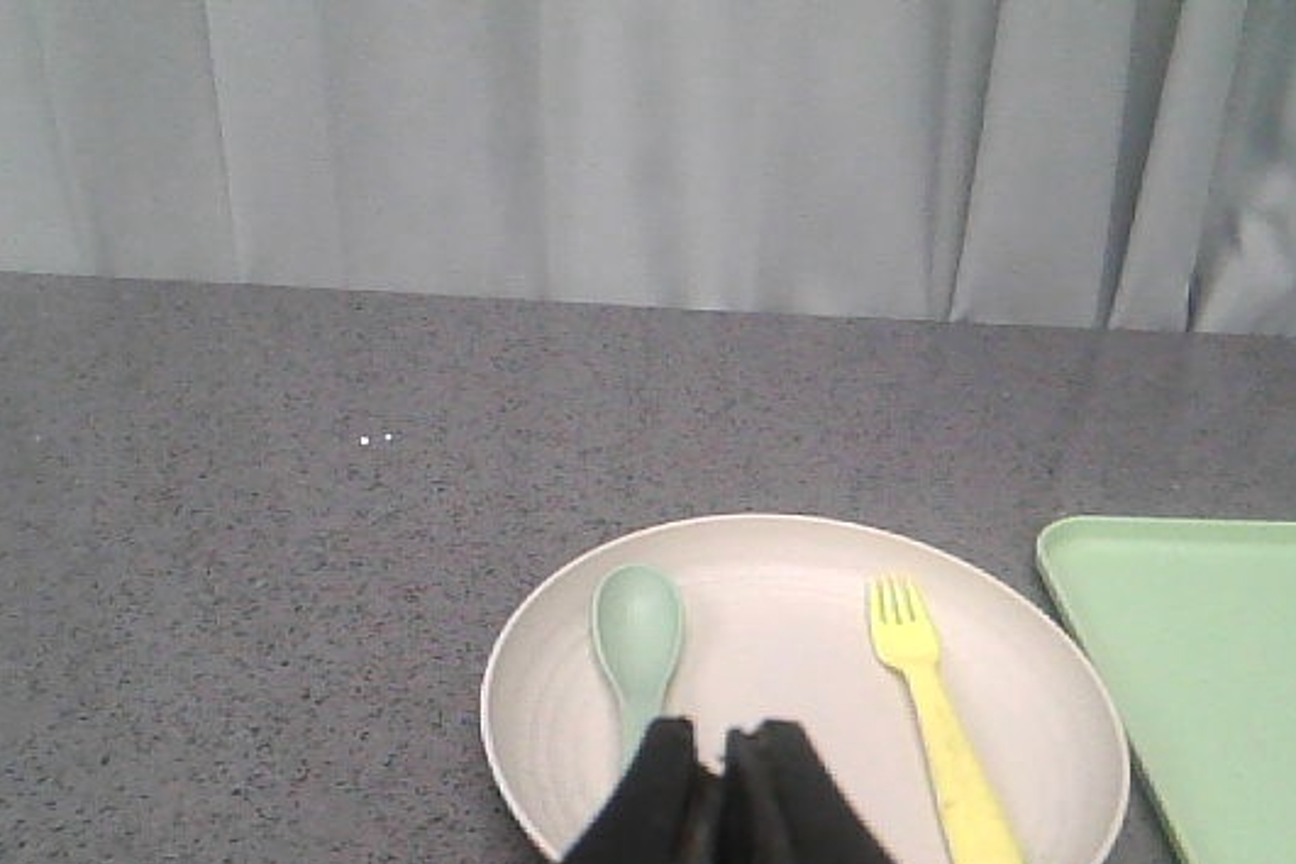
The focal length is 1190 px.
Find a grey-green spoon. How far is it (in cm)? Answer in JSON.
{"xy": [638, 616], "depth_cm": 46.6}
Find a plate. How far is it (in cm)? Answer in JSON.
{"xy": [770, 584], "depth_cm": 50.7}
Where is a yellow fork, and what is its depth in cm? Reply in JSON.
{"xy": [987, 855], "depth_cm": 39.2}
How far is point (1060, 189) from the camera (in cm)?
72.6
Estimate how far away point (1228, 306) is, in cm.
79.2
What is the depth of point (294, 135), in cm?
68.4
